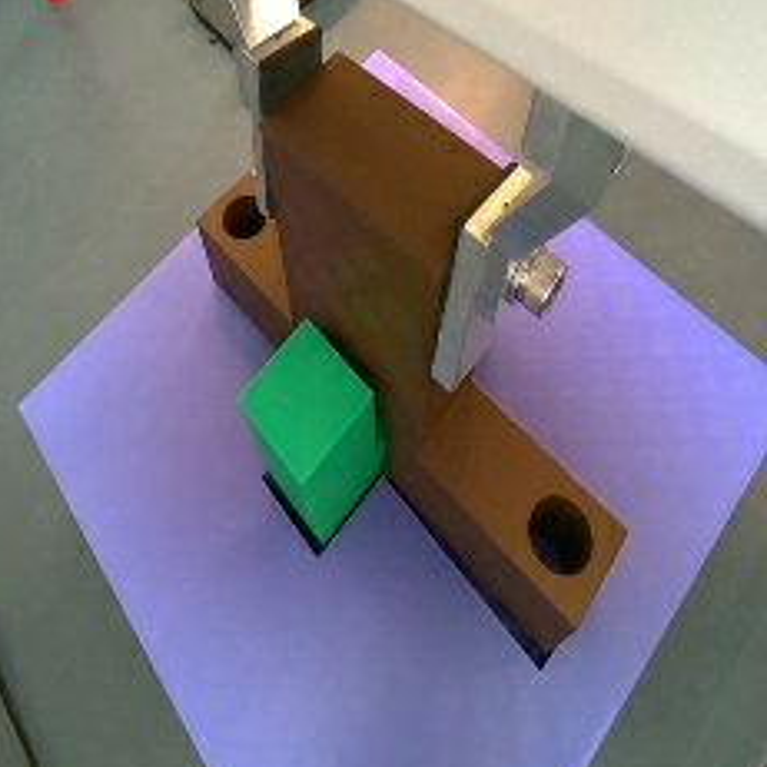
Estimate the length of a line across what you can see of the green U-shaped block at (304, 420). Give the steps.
True size ≈ 5.3 cm
Endpoints: (263, 373), (363, 488)
Apparent size = √((363 − 263)² + (488 − 373)²) = 152 px
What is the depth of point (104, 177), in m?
0.350
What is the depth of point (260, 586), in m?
0.194
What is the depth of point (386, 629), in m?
0.185
